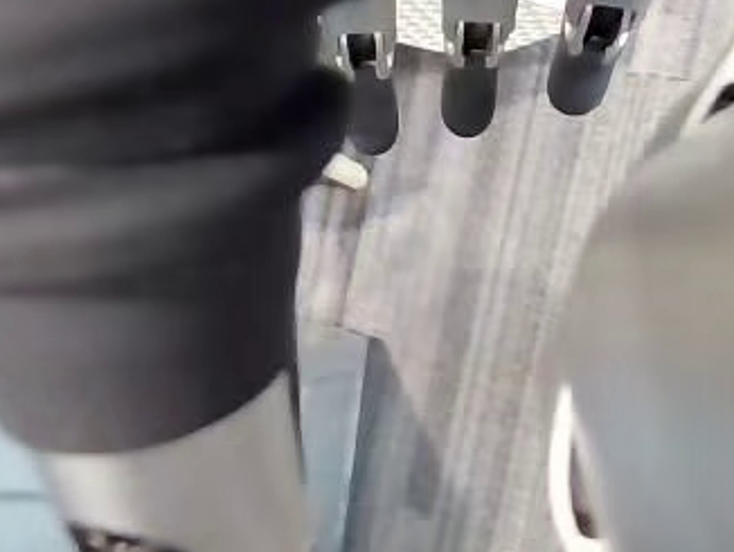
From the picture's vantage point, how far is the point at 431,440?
0.612 metres

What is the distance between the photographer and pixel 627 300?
0.075m

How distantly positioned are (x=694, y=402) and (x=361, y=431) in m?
0.596

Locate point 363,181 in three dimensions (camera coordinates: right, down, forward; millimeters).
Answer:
(-3, -91, 645)

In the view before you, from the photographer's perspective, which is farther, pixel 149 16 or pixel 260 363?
pixel 260 363

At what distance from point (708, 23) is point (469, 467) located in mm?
427

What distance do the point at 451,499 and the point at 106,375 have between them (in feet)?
1.917

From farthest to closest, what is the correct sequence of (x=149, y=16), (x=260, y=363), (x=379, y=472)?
(x=379, y=472) > (x=260, y=363) > (x=149, y=16)

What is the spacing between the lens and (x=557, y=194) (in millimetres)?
569

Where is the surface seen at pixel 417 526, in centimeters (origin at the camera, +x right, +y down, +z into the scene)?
(4.6, 22.0, 61.5)

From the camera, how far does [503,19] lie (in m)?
0.135

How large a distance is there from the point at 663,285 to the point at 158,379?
2.00 inches

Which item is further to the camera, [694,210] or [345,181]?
[345,181]

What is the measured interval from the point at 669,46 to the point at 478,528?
44.1 centimetres

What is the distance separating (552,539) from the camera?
562 millimetres

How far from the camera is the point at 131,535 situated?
0.218ft

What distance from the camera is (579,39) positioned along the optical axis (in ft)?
0.451

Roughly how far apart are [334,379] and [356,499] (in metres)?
0.145

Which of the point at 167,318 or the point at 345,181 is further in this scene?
the point at 345,181

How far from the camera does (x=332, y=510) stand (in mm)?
612

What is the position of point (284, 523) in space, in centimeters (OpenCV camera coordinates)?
(-0.9, 2.6, 7.7)

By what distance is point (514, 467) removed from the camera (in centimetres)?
57.8

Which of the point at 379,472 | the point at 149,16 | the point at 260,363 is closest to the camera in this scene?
the point at 149,16
